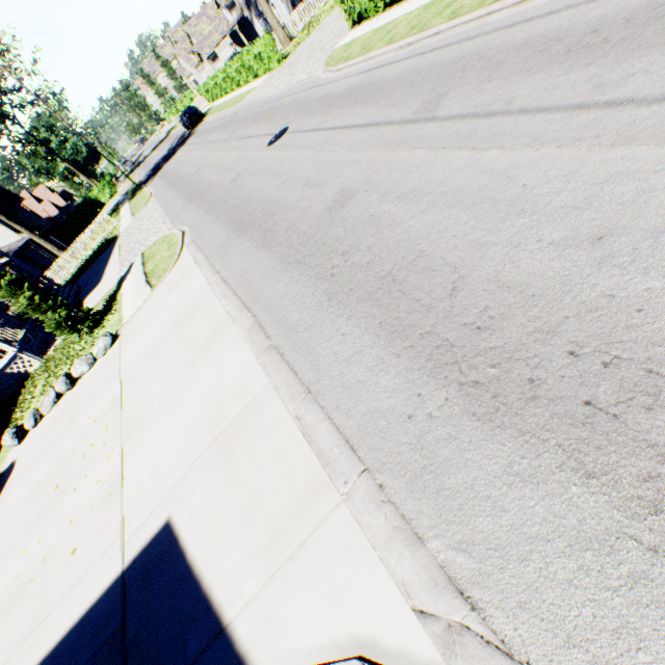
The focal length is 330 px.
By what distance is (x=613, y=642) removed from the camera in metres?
1.90

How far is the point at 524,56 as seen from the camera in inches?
231

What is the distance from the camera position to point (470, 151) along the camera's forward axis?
5246 mm

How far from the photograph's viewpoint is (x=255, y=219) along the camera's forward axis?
9.10 meters

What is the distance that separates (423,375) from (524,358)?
37.5 inches

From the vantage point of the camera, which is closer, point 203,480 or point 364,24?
point 203,480

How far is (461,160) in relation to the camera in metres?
5.23

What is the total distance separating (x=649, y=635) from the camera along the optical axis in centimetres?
184

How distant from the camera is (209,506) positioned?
4.20 m

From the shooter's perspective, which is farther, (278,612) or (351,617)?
(278,612)

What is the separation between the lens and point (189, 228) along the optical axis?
1295cm

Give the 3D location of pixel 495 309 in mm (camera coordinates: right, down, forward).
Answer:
(1700, -244, 3477)

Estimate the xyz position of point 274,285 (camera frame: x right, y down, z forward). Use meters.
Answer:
(-1.12, -0.92, 6.47)

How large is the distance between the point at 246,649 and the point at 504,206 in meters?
5.46

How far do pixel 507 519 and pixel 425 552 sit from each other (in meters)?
0.69

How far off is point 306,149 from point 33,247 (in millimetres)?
42487

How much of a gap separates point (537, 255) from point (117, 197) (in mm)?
52897

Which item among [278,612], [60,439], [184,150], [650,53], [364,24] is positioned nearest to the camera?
[278,612]

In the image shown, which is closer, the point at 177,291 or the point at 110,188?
the point at 177,291

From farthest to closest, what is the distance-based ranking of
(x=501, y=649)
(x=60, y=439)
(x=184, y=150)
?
(x=184, y=150) → (x=60, y=439) → (x=501, y=649)

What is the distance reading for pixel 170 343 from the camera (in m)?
7.66

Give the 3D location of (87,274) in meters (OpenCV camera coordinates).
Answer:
(-15.81, -3.73, 21.48)

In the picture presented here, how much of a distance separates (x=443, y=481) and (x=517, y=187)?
3.70 m
